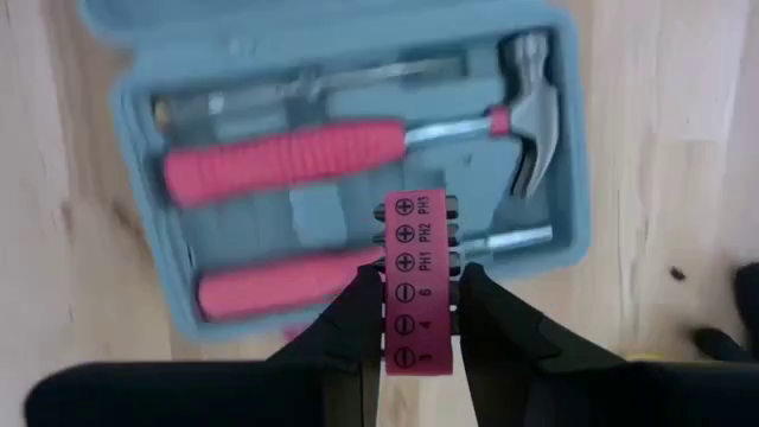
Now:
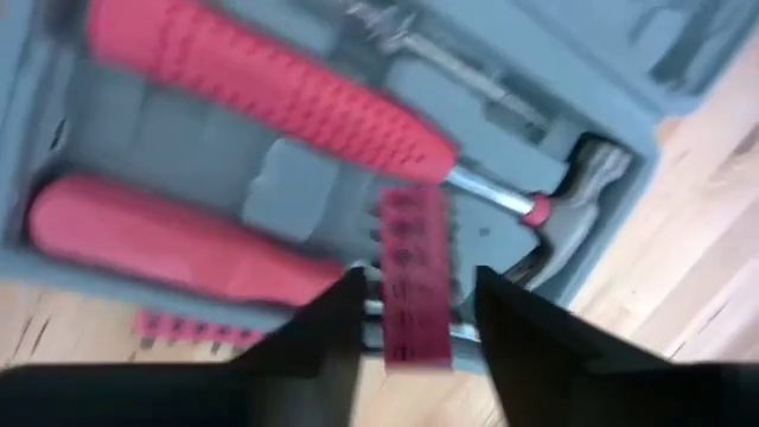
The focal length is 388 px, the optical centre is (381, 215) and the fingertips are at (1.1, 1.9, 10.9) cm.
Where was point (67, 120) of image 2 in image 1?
[189, 246]
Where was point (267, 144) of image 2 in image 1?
[287, 196]
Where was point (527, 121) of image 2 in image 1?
[441, 69]
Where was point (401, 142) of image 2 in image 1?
[359, 144]
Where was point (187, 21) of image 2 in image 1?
[207, 158]
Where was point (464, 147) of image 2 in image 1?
[405, 117]
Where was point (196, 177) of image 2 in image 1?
[267, 239]
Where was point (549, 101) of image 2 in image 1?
[450, 45]
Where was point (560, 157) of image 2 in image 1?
[493, 71]
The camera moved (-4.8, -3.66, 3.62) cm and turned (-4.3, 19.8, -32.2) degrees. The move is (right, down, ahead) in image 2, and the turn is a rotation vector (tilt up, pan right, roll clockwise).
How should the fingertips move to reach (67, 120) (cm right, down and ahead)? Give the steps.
Same point in image 1: (189, 246)
Lens distortion: small
With the camera's turn undone = (189, 246) rotated by (4.3, -19.8, 32.2) degrees = (11, 40)
Shift in y = 40 − 120 = -80 px
Pixels from centre = 40 − 215 = -175 px
Depth = (focal length × move down − pixels from centre × move ahead) ÷ shift = (388 × (-3.66) − (-175) × 3.62) ÷ (-80) = (-1420.08 − (-633.5)) ÷ (-80) = -786.58 ÷ (-80) = 9.8 cm
Right of the camera ≈ -8.1 cm
Down from the camera ≈ -2.4 cm
From the fingertips = (right, down, depth) − fingertips = (-8.1, -2.4, 9.8) − (1.1, 1.9, 10.9) = (-9.2, -4.3, -1.1) cm
Would the fingertips close on that exact spot? no
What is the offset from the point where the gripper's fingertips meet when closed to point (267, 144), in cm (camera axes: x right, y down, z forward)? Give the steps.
Same point in image 1: (287, 196)
Lens distortion: small
With the camera's turn undone = (287, 196) rotated by (4.3, -19.8, 32.2) degrees = (170, 67)
Shift in x = 170 − 267 = -97 px
Pixels from centre = 170 − 381 = -211 px
Depth = (focal length × move right − pixels from centre × move ahead) ÷ shift = (388 × (-4.8) − (-211) × 3.62) ÷ (-97) = (-1862.4 − (-763.82)) ÷ (-97) = -1098.58 ÷ (-97) = 11.3 cm
Right of the camera = (x − centre x) × depth ÷ focal length = (267 − 381) × 11.3 ÷ 388 = -3.3 cm
Down from the camera = (y − centre y) × depth ÷ focal length = (144 − 215) × 11.3 ÷ 388 = -2.1 cm
From the fingertips = (right, down, depth) − fingertips = (-3.3, -2.1, 11.3) − (1.1, 1.9, 10.9) = (-4.4, -4.0, 0.4) cm
Would the fingertips close on that exact spot? no
